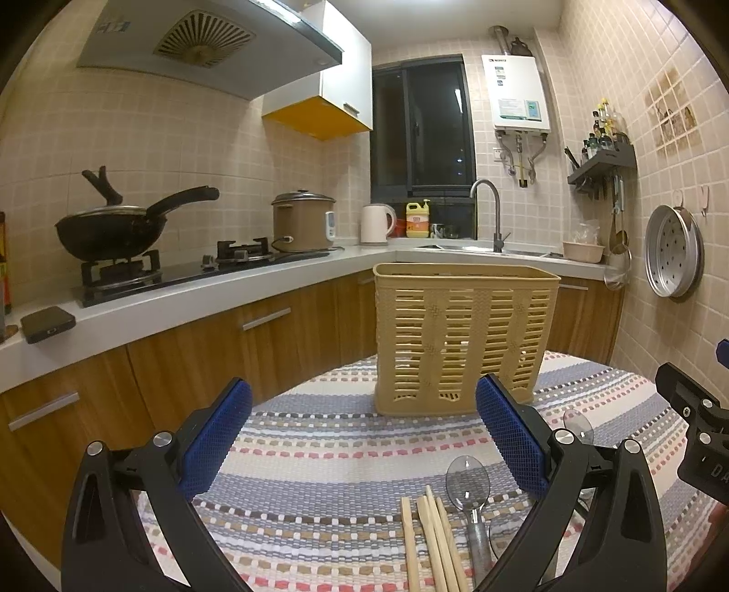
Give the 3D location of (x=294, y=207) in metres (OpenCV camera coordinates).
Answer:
(-0.279, -0.370, 1.024)

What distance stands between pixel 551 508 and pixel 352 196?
1698 millimetres

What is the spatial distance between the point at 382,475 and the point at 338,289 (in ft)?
2.110

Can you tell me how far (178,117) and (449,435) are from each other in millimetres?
1230

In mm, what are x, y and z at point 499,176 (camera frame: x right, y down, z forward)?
(781, -740, 1389)

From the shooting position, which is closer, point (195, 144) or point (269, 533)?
point (269, 533)

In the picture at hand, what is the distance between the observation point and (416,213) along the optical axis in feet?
5.512

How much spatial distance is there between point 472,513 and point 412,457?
0.077m

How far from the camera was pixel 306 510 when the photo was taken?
160 millimetres

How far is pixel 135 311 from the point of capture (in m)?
0.288

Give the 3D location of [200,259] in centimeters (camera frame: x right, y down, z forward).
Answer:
(-64.3, -16.9, 94.7)

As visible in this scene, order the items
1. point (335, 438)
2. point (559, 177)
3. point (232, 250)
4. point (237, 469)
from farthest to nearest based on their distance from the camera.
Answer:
1. point (559, 177)
2. point (232, 250)
3. point (335, 438)
4. point (237, 469)

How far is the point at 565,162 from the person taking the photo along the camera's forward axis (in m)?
1.099

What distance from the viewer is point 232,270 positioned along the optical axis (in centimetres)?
55.2

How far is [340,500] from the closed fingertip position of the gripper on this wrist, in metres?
0.123

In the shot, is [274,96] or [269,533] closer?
[269,533]

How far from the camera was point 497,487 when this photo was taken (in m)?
0.169

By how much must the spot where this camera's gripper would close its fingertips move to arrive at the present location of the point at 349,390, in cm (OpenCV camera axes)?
(-1.9, 6.8, 18.9)

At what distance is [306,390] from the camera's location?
0.315 m

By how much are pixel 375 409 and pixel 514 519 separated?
7.22 inches

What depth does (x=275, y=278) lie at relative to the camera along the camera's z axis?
0.550m

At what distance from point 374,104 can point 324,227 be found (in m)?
1.275

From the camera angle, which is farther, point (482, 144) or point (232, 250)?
point (482, 144)

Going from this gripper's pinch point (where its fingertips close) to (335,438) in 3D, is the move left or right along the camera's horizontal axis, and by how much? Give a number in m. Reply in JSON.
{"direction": "left", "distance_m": 0.029}

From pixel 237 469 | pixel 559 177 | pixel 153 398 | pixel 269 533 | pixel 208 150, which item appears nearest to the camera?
pixel 269 533

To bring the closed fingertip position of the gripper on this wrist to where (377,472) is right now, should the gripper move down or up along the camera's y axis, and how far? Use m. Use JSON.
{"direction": "down", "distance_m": 0.105}

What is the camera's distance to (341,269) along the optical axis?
0.783m
